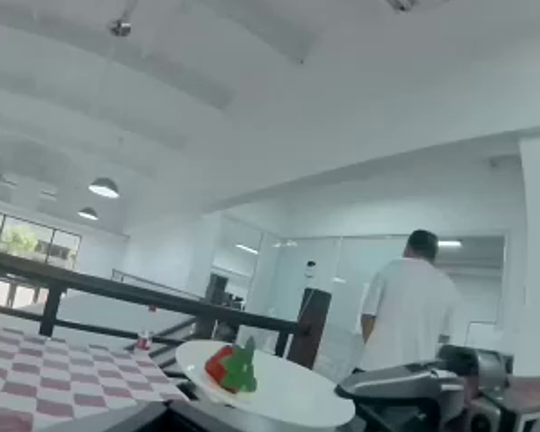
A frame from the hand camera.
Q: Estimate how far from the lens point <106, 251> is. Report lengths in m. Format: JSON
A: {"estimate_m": 5.779}
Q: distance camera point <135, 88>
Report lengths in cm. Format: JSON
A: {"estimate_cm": 376.6}
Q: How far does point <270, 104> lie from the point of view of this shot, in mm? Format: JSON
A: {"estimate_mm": 3394}
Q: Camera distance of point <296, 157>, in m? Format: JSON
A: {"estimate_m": 2.835}
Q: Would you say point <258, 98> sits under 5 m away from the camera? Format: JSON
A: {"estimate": true}
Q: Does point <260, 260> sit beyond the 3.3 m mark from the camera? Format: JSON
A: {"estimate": true}
